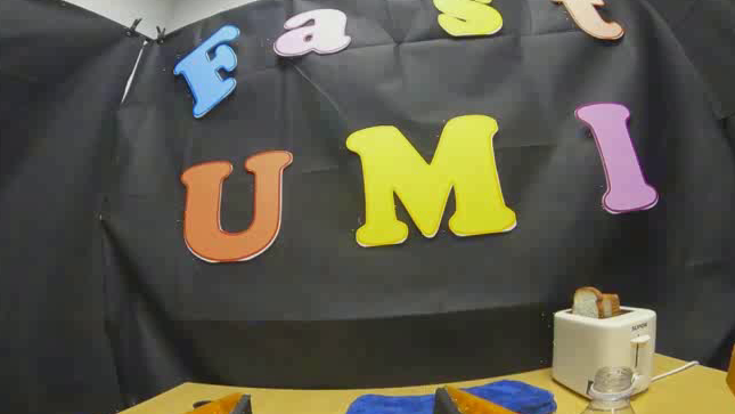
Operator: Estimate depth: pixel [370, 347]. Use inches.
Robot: Maybe 25.8 inches.
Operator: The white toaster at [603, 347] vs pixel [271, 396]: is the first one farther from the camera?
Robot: No
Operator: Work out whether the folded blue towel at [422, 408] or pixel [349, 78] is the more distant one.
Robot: Pixel [349, 78] is more distant.
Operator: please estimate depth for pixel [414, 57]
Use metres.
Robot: Somewhere near 0.822 metres.
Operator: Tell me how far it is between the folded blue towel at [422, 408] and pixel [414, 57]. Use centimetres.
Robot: Just about 83.3 centimetres.
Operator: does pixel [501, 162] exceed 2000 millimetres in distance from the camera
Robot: No
